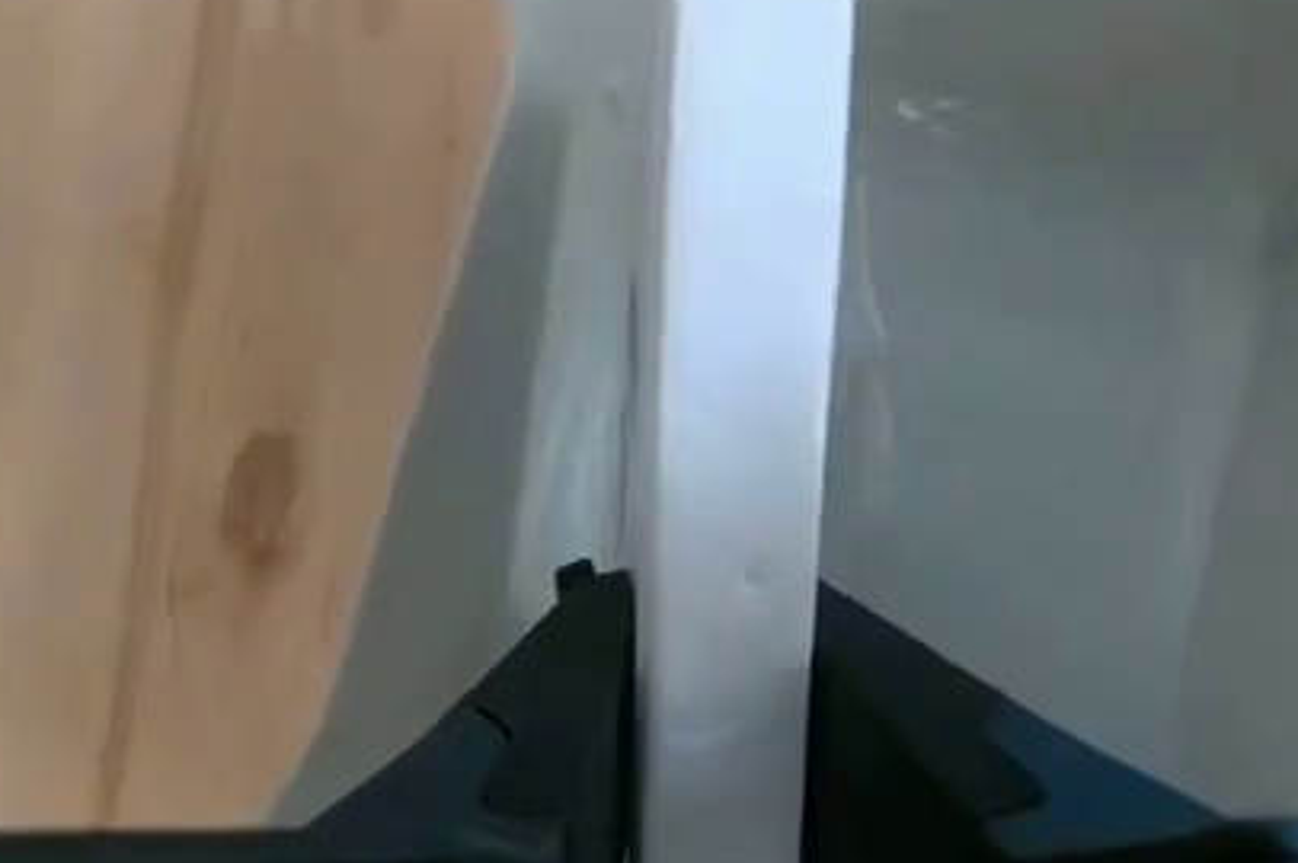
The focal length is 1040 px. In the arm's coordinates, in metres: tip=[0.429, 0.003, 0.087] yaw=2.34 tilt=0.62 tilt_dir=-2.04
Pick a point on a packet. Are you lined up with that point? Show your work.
Packet: pixel (752, 234)
Spot straight below the gripper: (710, 608)
Offset right in the image: about 0.009 m
Offset up in the image: about 0.025 m
Image right, in the arm's axes = (cos(yaw), sin(yaw)) = (cos(2.34), sin(2.34)) = (-0.696, 0.718)
Image up, in the arm's axes = (-sin(yaw), cos(yaw)) = (-0.718, -0.696)
Move = offset right * image right + offset up * image up = 0.009 * (-0.696, 0.718) + 0.025 * (-0.718, -0.696) = (-0.024, -0.011) m
Goal = tip + move = (0.429, 0.003) + (-0.024, -0.011) = (0.405, -0.008) m
Length of the move = sqrt((-0.024)^2 + (-0.011)^2) = 0.026 m
Lined up (within 0.02 m)? 0.026 >= 0.02, so no
